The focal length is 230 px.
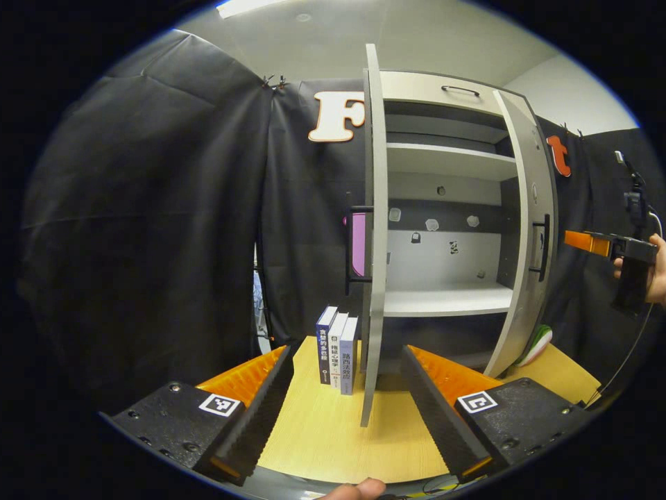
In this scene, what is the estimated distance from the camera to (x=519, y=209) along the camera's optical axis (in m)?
0.517

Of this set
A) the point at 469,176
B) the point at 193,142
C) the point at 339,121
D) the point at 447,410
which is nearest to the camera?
the point at 447,410

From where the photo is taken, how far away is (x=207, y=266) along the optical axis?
56.4cm

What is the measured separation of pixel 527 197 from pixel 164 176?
0.889 metres

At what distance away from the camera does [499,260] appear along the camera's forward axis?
65.9 centimetres

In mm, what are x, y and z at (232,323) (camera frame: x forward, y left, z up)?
(674, 354, -288)

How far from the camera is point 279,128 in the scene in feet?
2.656

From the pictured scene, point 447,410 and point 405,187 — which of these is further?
point 405,187

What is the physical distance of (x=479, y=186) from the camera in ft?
2.122

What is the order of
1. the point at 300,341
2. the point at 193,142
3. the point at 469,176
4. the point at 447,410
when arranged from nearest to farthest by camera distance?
the point at 447,410
the point at 193,142
the point at 469,176
the point at 300,341

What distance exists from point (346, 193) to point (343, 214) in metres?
0.093

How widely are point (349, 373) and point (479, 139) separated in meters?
1.001

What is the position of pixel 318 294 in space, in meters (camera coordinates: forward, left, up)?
(0.900, 0.060, -0.207)

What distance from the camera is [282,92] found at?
0.792 metres

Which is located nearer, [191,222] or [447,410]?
[447,410]

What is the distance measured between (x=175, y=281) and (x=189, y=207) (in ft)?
0.723

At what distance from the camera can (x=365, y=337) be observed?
50.4 centimetres

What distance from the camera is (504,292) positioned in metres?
0.544

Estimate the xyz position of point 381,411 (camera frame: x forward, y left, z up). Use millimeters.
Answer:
(437, -122, -494)

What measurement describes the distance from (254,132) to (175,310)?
2.462ft

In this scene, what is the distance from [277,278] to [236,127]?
67.3cm

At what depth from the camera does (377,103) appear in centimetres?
21.2

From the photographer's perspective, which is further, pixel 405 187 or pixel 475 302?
pixel 405 187
